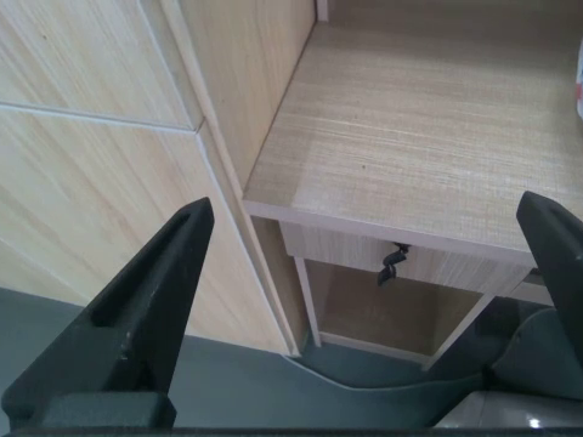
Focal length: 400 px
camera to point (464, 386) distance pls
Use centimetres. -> Approximately 94.4 cm.
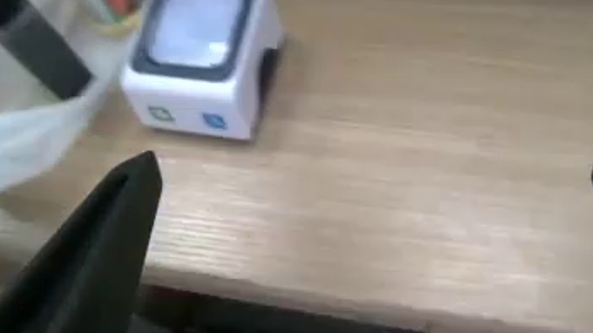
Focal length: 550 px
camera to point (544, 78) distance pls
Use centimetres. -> Approximately 43.3 cm.
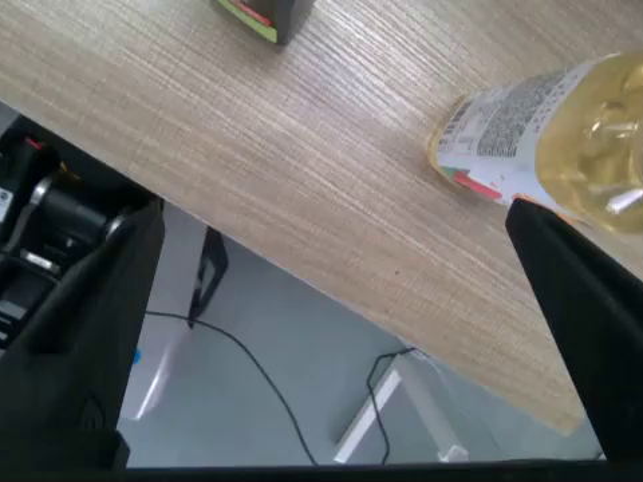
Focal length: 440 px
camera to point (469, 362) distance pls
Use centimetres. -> Approximately 35.6 cm.
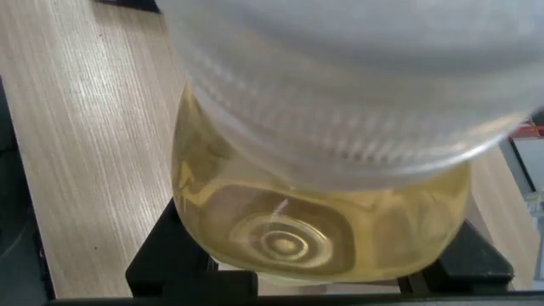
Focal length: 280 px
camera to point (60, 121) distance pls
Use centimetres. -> Approximately 31.9 cm.
